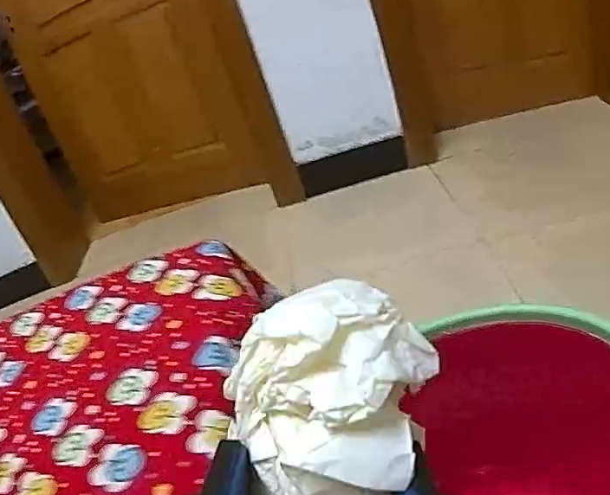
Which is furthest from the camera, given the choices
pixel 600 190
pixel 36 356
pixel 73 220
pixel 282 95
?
pixel 73 220

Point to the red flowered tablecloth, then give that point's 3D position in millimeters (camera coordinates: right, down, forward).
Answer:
(107,414), at (-142, 116, 349)

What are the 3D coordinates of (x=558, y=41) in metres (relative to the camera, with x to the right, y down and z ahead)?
(0.929, -0.801, 1.731)

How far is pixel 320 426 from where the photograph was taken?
0.098 meters

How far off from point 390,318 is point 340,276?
1.245 metres

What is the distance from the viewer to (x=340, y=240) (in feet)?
4.870

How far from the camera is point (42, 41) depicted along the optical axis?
5.488 ft

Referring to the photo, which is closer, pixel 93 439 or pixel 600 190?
pixel 93 439

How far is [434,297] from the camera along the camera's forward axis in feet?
3.894

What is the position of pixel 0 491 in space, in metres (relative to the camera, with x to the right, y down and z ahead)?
(-0.224, 0.168, 0.310)

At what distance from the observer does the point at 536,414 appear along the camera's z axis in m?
0.377

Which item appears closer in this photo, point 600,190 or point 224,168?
point 600,190

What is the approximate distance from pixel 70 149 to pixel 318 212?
1033 mm

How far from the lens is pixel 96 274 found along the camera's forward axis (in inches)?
69.80

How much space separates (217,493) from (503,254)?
1253 millimetres

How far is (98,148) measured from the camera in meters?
1.907

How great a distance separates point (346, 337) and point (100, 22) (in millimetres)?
1861

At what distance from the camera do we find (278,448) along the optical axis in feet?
0.328
